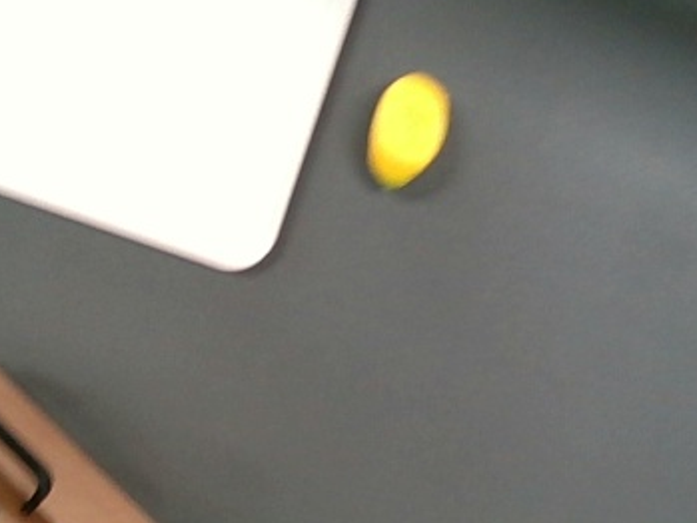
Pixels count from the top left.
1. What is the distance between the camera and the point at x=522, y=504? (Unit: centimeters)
Looks like 63.9 cm.
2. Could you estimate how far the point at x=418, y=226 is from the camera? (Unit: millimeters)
About 629 mm.
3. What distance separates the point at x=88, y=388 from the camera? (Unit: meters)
Somewhere near 0.645 m.
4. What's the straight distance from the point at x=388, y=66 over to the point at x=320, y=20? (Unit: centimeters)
Approximately 6.4 cm.
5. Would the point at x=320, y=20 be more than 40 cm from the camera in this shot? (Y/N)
Y
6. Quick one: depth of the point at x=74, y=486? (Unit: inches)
Maybe 23.6 in.
